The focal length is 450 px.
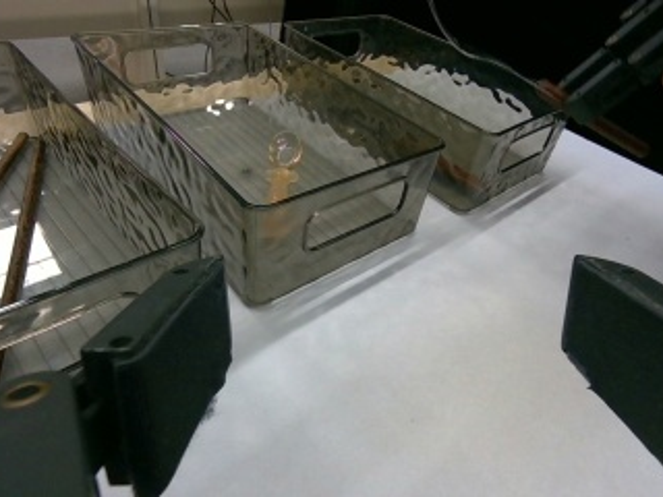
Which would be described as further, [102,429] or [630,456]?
[630,456]

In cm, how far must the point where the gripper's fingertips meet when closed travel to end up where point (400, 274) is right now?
19.9

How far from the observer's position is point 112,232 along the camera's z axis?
30.2cm

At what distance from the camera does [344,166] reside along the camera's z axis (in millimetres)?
392

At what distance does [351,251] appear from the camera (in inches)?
11.79

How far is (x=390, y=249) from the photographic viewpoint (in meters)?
0.328

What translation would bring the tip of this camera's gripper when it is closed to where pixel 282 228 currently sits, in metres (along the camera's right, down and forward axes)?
(-0.043, -0.018, 0.128)

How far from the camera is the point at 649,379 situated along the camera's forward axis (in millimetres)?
70

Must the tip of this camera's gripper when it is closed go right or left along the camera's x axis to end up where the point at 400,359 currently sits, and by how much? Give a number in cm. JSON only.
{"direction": "right", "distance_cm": 2.3}

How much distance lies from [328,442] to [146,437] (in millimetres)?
163

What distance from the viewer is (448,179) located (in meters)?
0.367

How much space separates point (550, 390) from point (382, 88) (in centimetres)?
26.9

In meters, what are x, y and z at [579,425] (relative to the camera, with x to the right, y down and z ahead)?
(0.135, 0.097, 0.235)

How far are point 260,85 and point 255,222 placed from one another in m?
0.272

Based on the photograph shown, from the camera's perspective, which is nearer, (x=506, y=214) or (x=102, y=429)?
(x=102, y=429)

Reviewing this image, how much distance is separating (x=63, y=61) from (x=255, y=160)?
0.269 m

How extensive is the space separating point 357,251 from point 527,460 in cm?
15.8

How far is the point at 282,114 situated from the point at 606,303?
0.397 meters

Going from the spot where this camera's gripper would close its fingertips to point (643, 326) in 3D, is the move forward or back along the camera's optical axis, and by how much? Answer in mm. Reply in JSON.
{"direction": "back", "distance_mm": 41}

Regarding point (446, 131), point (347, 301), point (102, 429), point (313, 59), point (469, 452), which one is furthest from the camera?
point (313, 59)

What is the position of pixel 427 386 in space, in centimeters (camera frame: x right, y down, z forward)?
(5.3, 7.6, 24.4)

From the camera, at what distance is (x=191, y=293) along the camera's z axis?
0.273 feet

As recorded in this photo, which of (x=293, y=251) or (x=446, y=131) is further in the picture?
(x=446, y=131)

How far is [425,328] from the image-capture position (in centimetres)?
27.5

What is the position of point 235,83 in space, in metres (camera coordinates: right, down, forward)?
(-0.097, -0.167, 0.461)

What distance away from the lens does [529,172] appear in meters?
0.418

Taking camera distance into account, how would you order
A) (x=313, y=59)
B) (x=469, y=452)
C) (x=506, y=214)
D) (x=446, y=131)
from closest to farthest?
(x=469, y=452) → (x=446, y=131) → (x=506, y=214) → (x=313, y=59)
